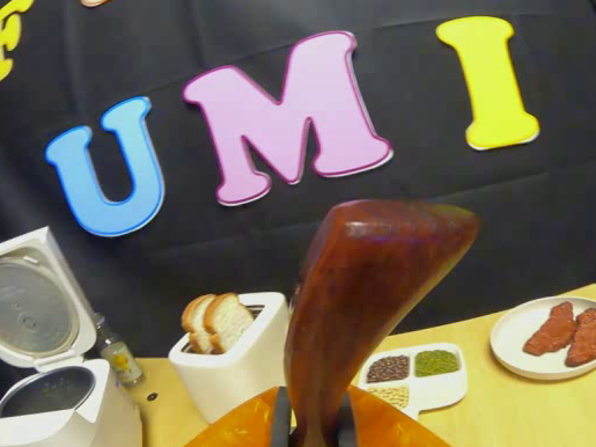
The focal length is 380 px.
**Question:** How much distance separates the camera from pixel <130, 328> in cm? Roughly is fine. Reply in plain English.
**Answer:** The camera sees pixel <130, 328> at a depth of 85 cm.

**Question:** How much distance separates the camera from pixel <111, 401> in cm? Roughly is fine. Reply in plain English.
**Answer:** The camera sees pixel <111, 401> at a depth of 44 cm.

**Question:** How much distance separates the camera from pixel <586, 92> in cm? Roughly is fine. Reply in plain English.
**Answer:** The camera sees pixel <586, 92> at a depth of 56 cm.

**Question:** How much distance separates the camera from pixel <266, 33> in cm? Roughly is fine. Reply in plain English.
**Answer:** The camera sees pixel <266, 33> at a depth of 65 cm.

